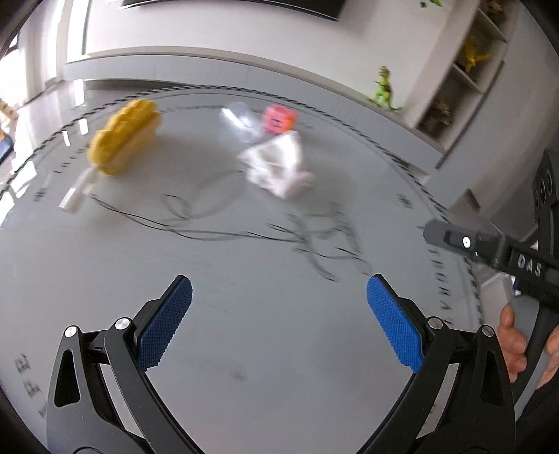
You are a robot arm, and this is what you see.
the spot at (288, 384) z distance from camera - 5in
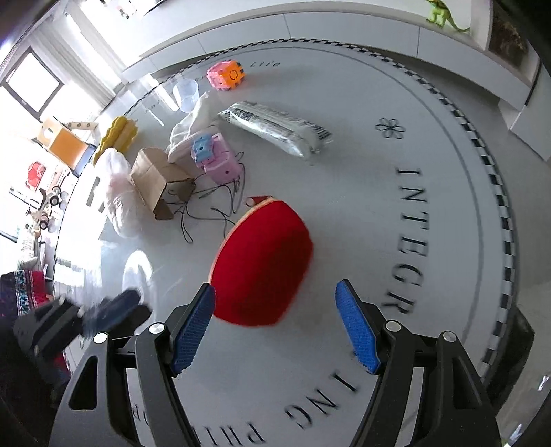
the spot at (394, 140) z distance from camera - 7in
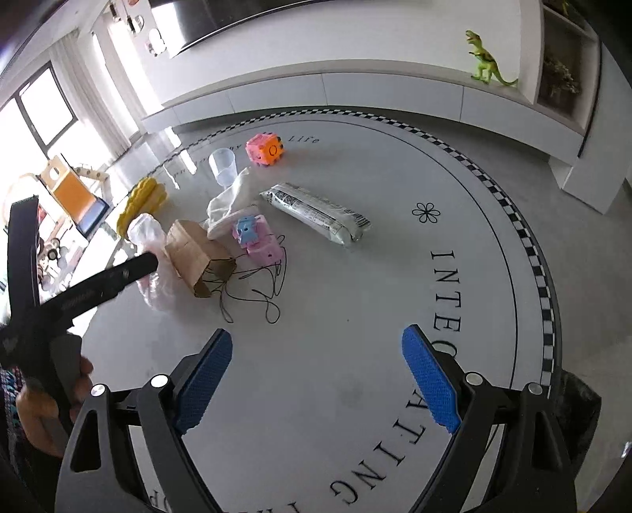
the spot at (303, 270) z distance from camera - 9in
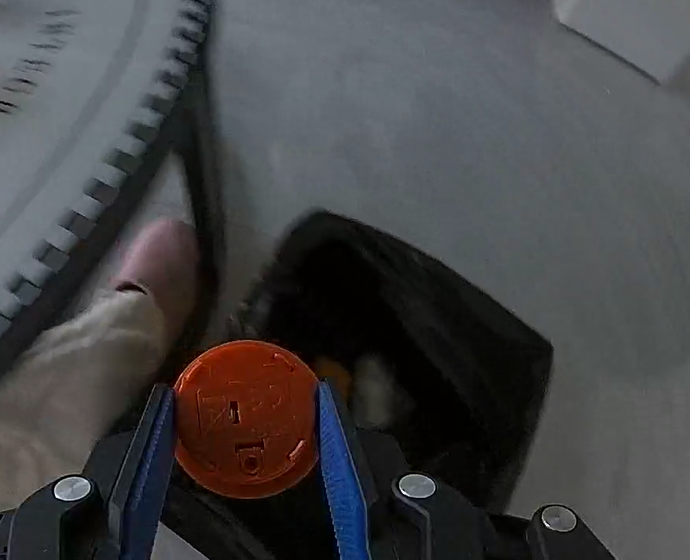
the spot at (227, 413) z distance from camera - 4in
